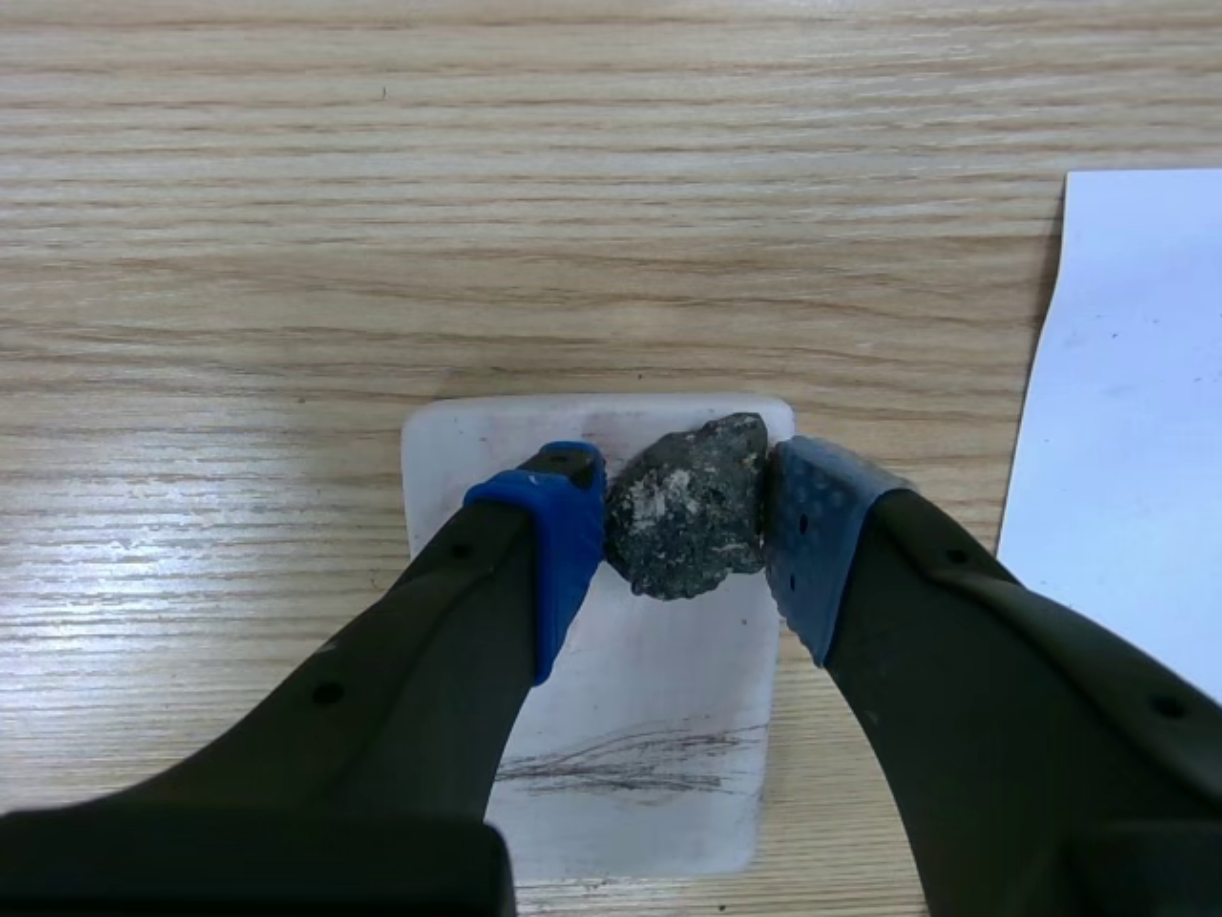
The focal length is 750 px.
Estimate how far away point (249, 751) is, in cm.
6.6
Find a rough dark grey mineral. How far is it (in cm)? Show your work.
Location: (684, 507)
Endpoints: (608, 506), (760, 506)
Size in the image = 760 - 608 = 152 px
Actual size ~ 2.7 cm
Distance from the camera = focal length * actual size / size in the image = 750 * 2.7 / 152 = 13.3 cm
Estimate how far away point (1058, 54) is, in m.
0.112
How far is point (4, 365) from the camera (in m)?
0.125
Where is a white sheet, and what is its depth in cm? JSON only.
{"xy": [1114, 511], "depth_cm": 14.0}
